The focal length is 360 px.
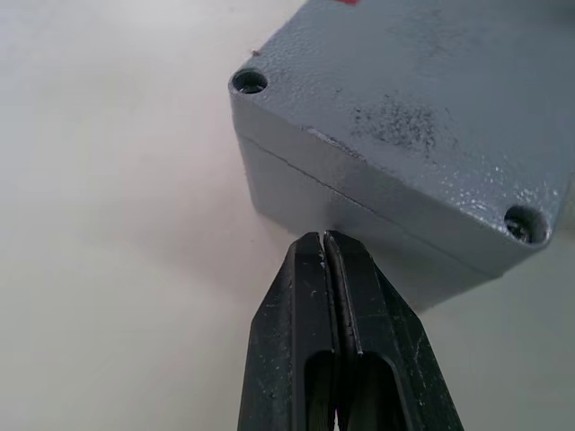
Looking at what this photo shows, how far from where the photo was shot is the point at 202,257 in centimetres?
10.9

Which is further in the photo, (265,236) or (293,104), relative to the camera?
(265,236)

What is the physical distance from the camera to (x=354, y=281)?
0.07 m

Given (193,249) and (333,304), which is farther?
(193,249)

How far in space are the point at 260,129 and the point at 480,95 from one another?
1.96 inches

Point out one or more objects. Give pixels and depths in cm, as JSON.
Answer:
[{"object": "lid", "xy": [422, 99], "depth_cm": 7.4}]

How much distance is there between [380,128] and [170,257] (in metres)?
0.07

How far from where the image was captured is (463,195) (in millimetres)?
65

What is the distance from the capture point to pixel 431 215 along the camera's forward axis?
68 mm

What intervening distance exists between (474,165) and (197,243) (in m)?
0.08

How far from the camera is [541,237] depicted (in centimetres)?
6.2

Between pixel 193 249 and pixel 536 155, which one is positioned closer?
pixel 536 155

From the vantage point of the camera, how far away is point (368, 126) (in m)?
0.07

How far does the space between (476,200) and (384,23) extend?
5.0 cm

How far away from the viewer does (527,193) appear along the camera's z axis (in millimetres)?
65

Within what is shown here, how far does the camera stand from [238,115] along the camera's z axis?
0.07 m

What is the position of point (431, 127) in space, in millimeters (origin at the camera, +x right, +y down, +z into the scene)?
(29, -18, 71)

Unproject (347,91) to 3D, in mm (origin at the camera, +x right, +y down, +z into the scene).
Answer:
(13, -26, 74)
